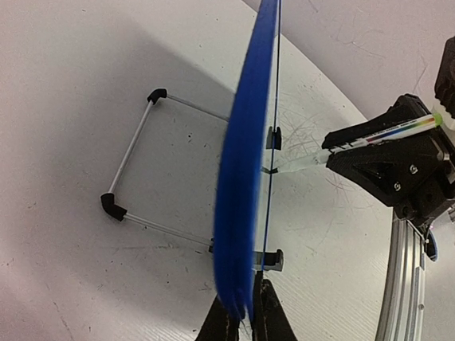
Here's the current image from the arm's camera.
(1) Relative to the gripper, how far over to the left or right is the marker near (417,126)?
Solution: Should be 12.0 centimeters to the right.
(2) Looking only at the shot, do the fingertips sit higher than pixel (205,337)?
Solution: Yes.
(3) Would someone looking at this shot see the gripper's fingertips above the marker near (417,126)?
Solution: No.
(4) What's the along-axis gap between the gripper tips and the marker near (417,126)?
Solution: The marker near (417,126) is 9.7 centimeters ahead.
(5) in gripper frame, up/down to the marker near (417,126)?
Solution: Around 3.1 centimeters up, I think.
